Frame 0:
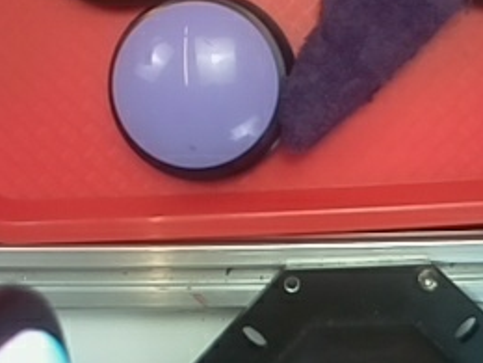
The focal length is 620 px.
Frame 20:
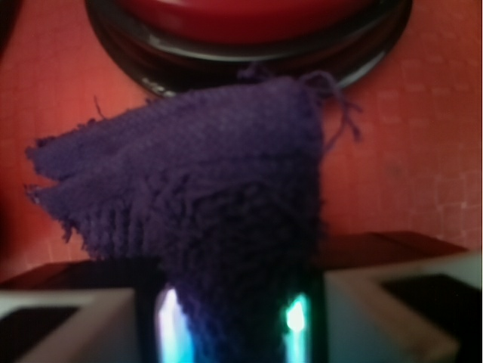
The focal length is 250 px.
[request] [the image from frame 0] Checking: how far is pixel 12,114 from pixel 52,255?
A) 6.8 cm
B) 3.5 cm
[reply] A)
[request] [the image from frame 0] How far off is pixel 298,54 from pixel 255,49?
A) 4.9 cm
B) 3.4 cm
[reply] B)
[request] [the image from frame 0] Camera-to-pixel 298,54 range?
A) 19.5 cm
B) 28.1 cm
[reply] B)
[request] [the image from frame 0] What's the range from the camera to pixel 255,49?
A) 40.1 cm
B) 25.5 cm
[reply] B)
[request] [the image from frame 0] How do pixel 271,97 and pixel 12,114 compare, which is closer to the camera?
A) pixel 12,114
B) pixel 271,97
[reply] B)
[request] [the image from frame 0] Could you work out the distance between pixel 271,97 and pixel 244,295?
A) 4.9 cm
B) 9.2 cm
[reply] B)
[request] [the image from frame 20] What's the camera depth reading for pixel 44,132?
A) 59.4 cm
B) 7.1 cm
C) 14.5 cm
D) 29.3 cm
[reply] B)
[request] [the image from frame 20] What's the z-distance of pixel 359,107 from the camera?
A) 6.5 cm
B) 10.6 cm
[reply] A)
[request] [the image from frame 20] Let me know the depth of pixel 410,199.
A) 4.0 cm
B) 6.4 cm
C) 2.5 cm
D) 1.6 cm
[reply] B)
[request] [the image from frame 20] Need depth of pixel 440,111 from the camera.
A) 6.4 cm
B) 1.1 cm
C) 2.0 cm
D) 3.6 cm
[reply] A)
